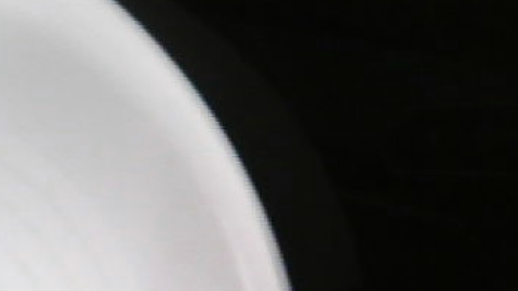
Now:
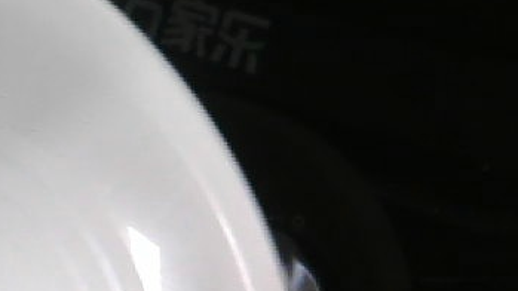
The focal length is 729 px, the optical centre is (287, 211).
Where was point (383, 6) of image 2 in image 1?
out of view
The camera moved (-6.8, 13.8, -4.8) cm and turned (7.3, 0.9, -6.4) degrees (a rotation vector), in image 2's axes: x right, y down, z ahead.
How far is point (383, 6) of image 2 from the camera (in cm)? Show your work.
Match in image 1: out of view, so can't triangulate
Estimated depth ~ 18.9 cm
